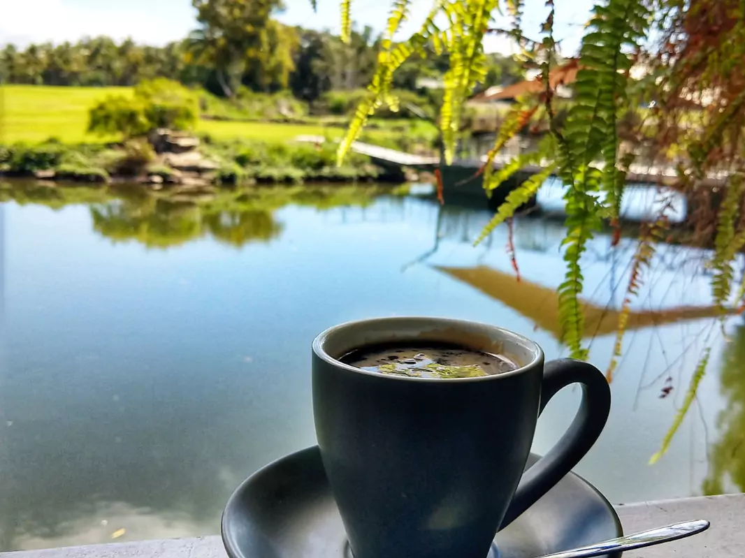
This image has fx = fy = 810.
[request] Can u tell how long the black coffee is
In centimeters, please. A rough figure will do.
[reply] 6 centimetres
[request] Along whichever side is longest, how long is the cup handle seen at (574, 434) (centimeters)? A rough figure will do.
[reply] 7 centimetres
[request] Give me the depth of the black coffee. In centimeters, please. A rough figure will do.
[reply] 30 centimetres
